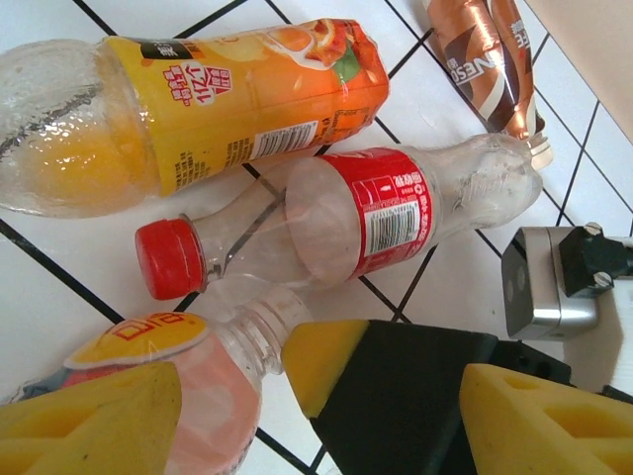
Query: Would you say the red-labelled bottle near <381, 212> sits under 330 millimetres away from the camera? Reply YES or NO.
Result: YES.
Query: What's the depth to the point at <445, 385>, in millimetres?
Result: 107 millimetres.
Query: In this picture, how far from the camera is the point at <302, 309>, in millimetres?
Result: 158 millimetres.
Query: What is the Euclidean distance between the point at <445, 385> and the red-labelled bottle near <381, 212>, in millimetres?
Result: 82 millimetres.
Query: Can you tell how far the point at <69, 107> is from the camera, in millimetres?
Result: 122 millimetres.
Query: What distance separates the point at <392, 403> from the point at <113, 329>, in millimetres?
Result: 95 millimetres.
Query: Find the distance between the point at <113, 329> and the camera. (Unit: millimetres)
Result: 133 millimetres.
Query: How far away does the point at <352, 351> sit from the point where this was shot, in millimetres?
Result: 121 millimetres.
